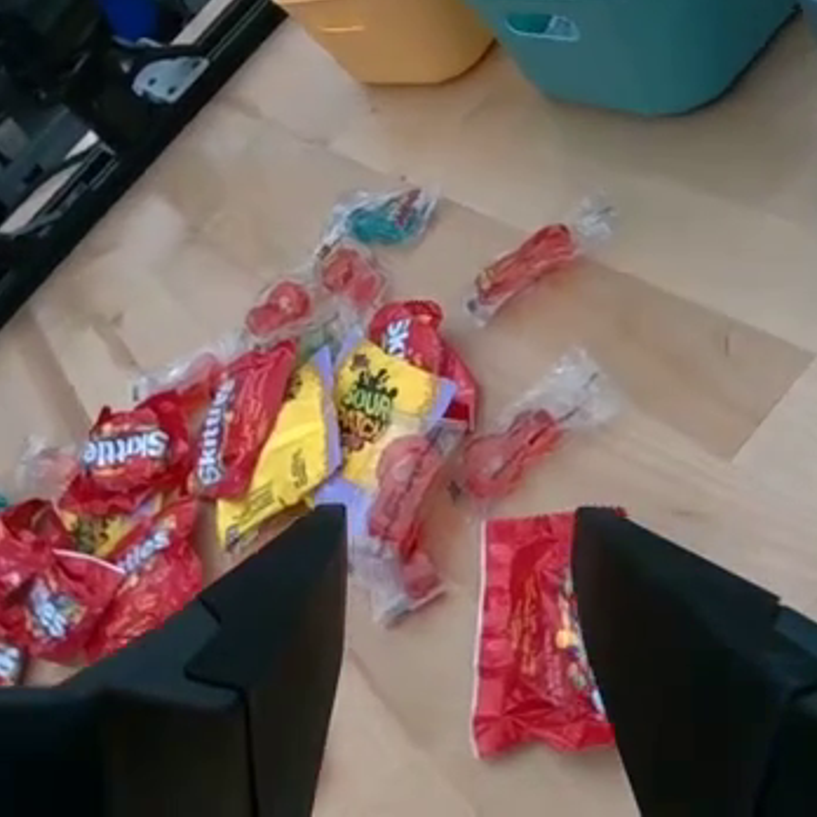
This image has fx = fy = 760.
Query: Would taping a card over the right half of the image leave the smooth teal plastic bin located at (637, 43) mostly uncovered?
Result: no
Query: Which side edge, left or right, would the smooth teal plastic bin located at (637, 43) leave the frame through if it took the longest horizontal path out?
Result: left
